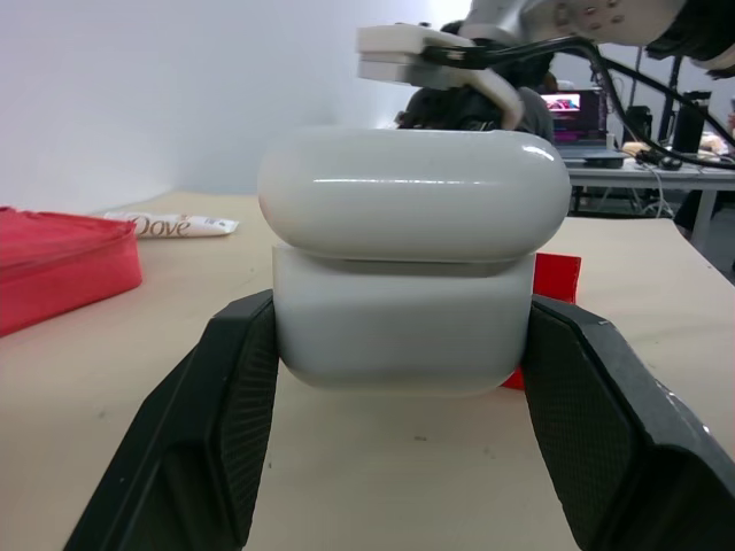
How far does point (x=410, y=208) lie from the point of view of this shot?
Approximately 2.9 inches.

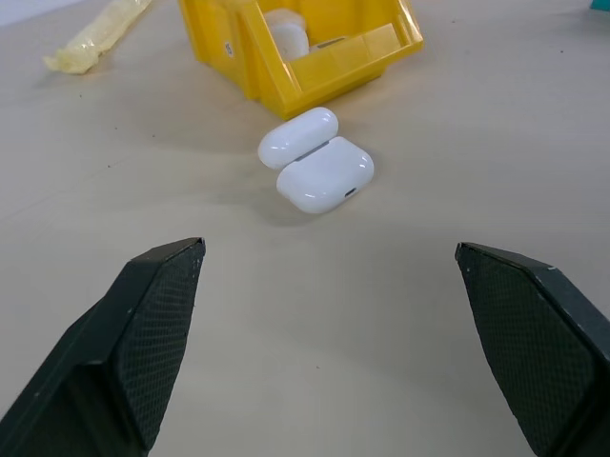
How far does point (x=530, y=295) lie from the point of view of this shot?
Approximately 2.8 inches.

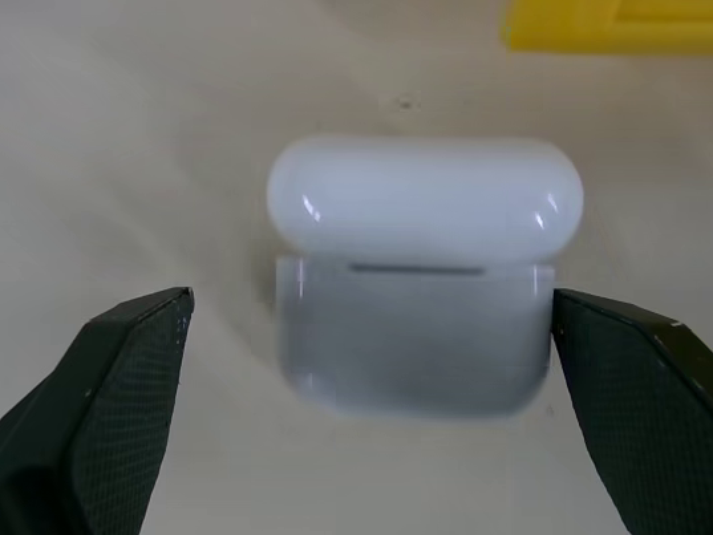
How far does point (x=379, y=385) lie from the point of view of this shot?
Approximately 3.6 inches.

